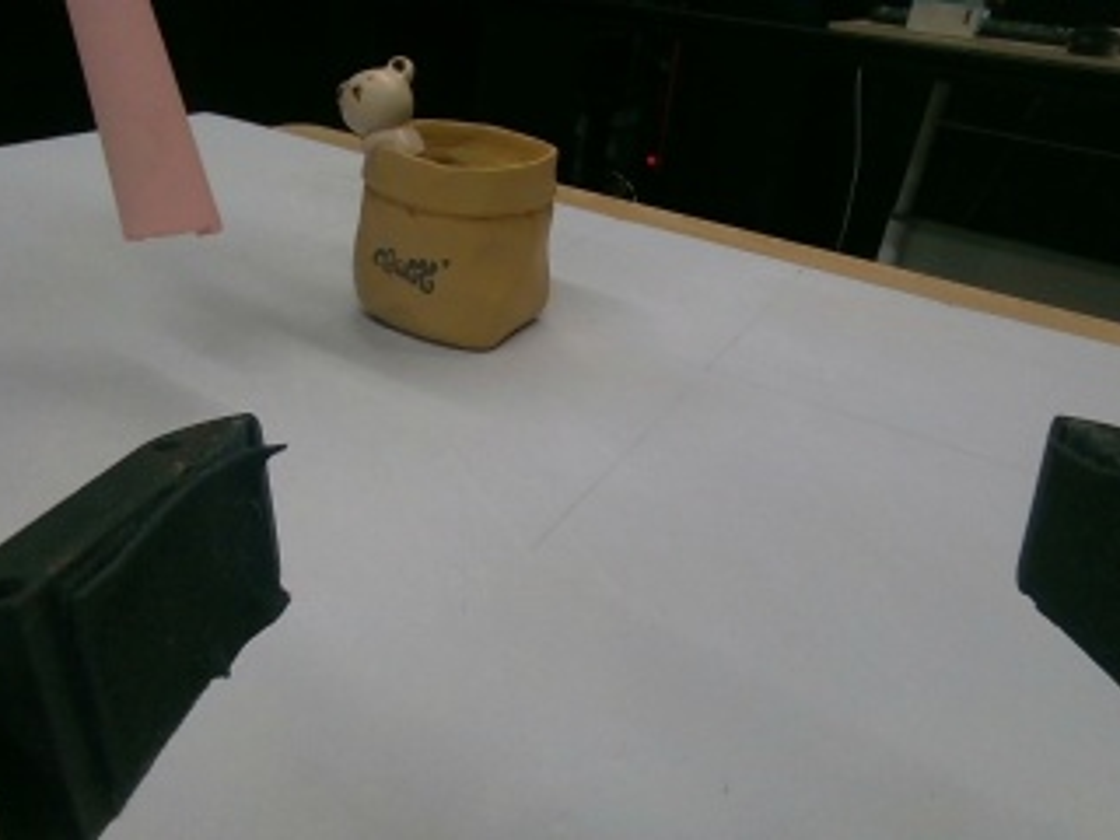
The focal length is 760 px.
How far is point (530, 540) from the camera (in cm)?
22.3
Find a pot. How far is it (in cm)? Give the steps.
Pixel: (456, 236)
Opposite edges: (362, 204), (551, 204)
Size in pixels = 551 − 362 = 189 px
True size ≈ 7.6 cm
Depth = focal length × true size ÷ size in pixels = 760 × 7.6 ÷ 189 = 30.6 cm
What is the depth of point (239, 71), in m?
1.20
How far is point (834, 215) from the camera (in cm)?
170.2
